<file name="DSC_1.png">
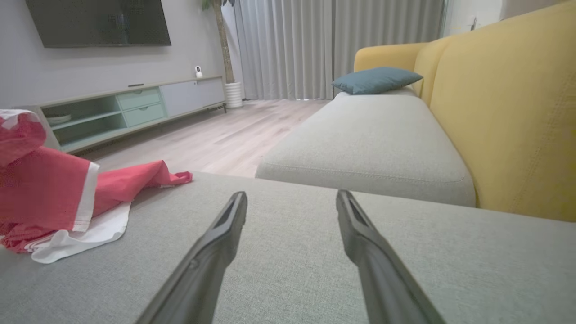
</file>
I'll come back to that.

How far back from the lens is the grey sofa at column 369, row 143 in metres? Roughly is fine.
The depth is 0.6 meters.
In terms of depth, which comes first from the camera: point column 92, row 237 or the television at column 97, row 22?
Pretty sure it's point column 92, row 237.
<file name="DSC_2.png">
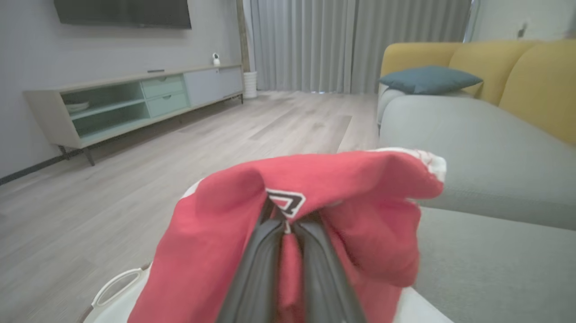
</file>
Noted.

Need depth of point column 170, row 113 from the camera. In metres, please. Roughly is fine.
1.9 meters, roughly.
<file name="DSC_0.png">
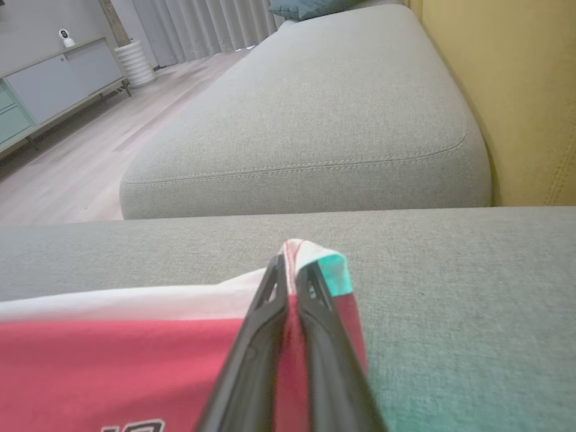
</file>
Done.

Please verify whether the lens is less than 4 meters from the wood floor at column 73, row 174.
yes
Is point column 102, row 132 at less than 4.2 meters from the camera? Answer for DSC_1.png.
yes
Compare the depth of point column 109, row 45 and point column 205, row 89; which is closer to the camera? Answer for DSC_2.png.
I'd say point column 109, row 45.
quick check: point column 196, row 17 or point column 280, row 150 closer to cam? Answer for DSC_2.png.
Going with point column 280, row 150.
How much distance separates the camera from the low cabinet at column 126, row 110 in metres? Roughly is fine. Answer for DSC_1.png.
The depth is 1.9 meters.
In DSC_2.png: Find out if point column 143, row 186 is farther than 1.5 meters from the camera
no
